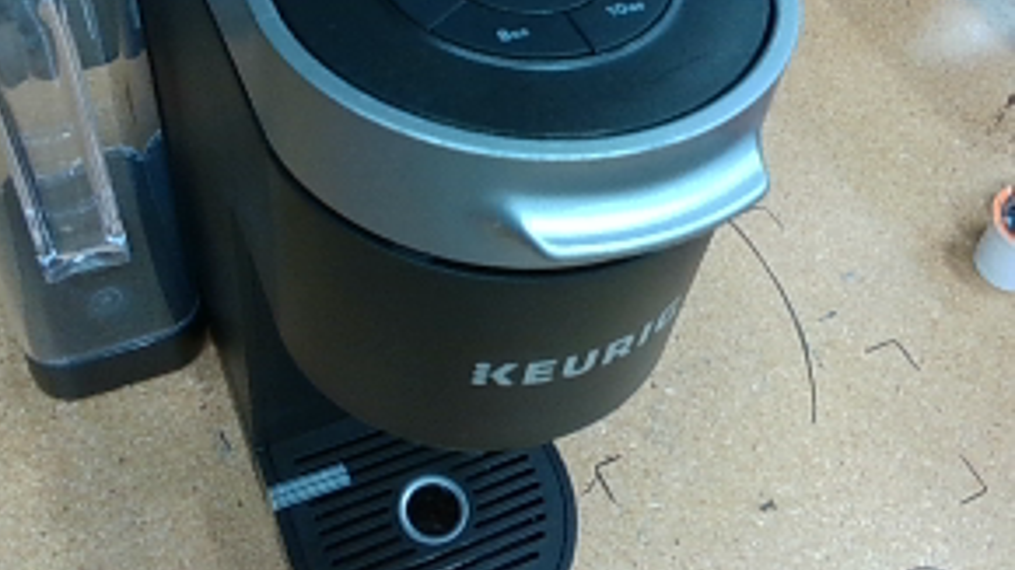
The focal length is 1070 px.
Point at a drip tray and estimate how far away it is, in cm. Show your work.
Pixel: (372, 505)
Edge pixels: (271, 500), (572, 500)
Size in pixels = 572 - 271 = 301 px
Actual size ≈ 12.2 cm
Distance = focal length * actual size / size in pixels = 1070 * 12.2 / 301 = 43.4 cm
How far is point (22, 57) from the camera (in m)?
0.288
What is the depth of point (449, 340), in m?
0.238
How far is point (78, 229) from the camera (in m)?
0.344
